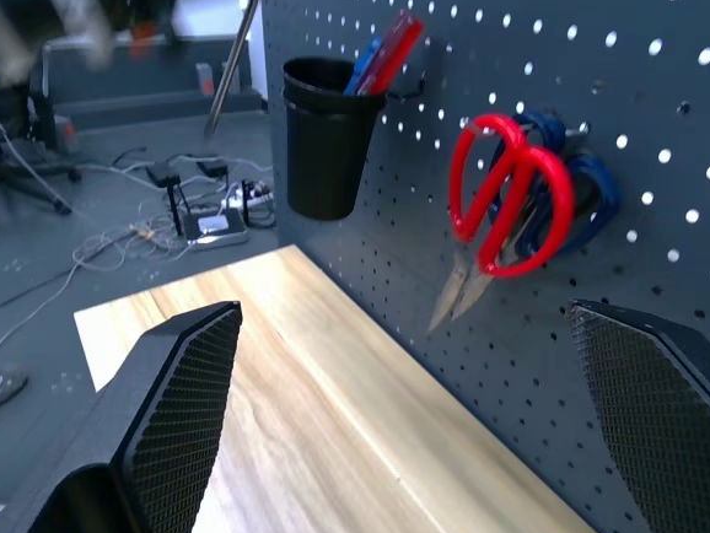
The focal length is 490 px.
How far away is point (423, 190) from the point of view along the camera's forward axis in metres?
0.39

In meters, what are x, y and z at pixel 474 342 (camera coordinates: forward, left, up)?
(0.402, -0.100, -0.063)

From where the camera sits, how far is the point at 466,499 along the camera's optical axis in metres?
0.37

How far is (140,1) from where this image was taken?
0.25 m

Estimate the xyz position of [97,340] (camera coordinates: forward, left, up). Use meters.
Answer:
(0.518, 0.277, -0.080)

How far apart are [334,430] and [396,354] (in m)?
0.11

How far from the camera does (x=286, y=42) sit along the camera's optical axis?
520 mm

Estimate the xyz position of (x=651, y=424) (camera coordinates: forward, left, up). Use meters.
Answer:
(0.076, -0.047, -0.025)

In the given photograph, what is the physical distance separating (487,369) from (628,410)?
1.077 feet

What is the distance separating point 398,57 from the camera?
0.34 metres

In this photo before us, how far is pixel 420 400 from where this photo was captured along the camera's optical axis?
45.3 cm

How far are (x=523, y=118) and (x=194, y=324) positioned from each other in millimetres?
239

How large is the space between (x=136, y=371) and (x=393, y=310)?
0.44m

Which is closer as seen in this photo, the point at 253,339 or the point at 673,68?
the point at 673,68

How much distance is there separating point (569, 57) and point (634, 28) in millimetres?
35

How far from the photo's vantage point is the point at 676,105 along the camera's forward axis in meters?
0.22

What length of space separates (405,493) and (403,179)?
0.25 m

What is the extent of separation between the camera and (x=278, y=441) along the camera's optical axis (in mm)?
417

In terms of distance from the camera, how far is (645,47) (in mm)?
222

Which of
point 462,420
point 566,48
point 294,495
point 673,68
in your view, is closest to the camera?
point 673,68

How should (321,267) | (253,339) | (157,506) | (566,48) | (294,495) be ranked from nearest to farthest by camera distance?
(157,506)
(566,48)
(294,495)
(253,339)
(321,267)

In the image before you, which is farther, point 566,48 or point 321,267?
point 321,267

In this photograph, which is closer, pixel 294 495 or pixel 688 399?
pixel 688 399
